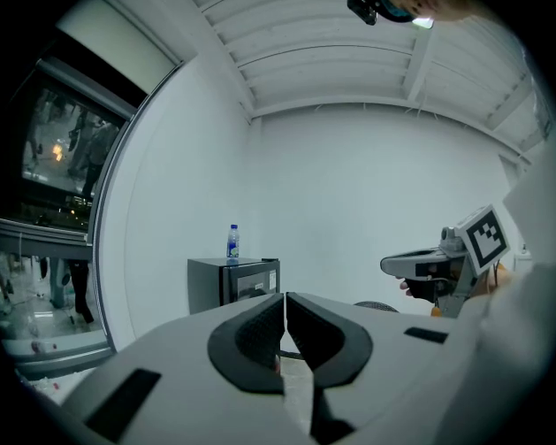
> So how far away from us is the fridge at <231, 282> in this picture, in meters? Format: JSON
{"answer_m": 0.474}
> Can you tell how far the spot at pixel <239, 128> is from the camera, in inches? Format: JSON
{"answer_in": 50.0}
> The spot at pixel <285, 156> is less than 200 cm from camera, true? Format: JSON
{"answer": true}
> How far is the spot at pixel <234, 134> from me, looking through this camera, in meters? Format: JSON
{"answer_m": 1.185}
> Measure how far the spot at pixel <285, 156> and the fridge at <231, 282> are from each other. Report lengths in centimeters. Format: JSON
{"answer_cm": 127.5}
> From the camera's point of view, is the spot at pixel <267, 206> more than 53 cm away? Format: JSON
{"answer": true}
